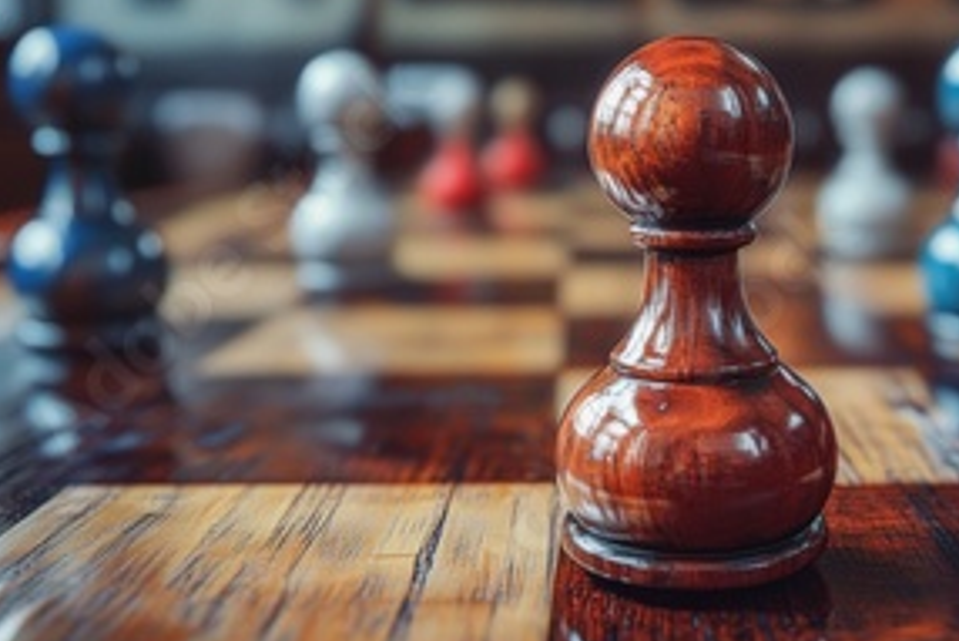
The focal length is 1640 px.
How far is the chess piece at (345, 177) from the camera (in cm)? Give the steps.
Edge pixels: (343, 50), (342, 290)
Actual size ≈ 5.3 cm
Size in pixels = √((343 − 342)² + (290 − 50)²) = 240 px
Distance = focal length × actual size / size in pixels = 1640 × 5.3 / 240 = 36.2 cm
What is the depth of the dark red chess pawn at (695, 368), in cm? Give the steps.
Edge pixels: (698, 36), (695, 589)
Actual size ≈ 5.5 cm
Size in pixels = √((698 − 695)² + (589 − 36)²) = 553 px
Distance = focal length × actual size / size in pixels = 1640 × 5.5 / 553 = 16.3 cm
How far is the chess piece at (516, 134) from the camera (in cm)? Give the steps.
Edge pixels: (504, 77), (515, 190)
Actual size ≈ 4.1 cm
Size in pixels = √((515 − 504)² + (190 − 77)²) = 114 px
Distance = focal length × actual size / size in pixels = 1640 × 4.1 / 114 = 59.0 cm
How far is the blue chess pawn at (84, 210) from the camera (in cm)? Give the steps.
Edge pixels: (88, 30), (86, 348)
Actual size ≈ 5.2 cm
Size in pixels = √((88 − 86)² + (348 − 30)²) = 318 px
Distance = focal length × actual size / size in pixels = 1640 × 5.2 / 318 = 26.8 cm
